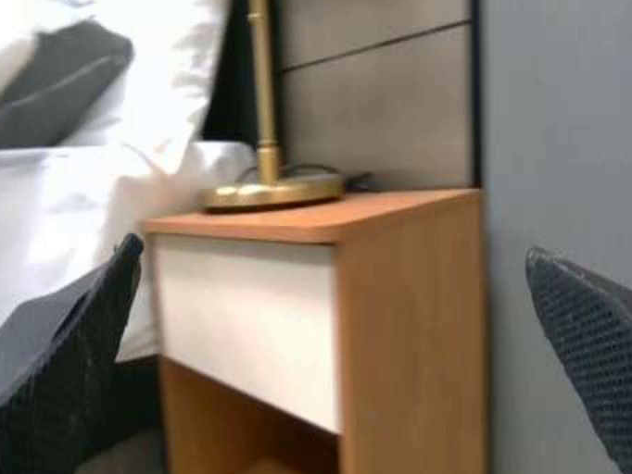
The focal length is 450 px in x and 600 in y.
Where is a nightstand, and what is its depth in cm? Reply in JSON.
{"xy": [339, 345], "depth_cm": 44.8}
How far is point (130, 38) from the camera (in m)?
0.74
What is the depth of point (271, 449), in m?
0.86
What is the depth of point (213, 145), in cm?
78.1
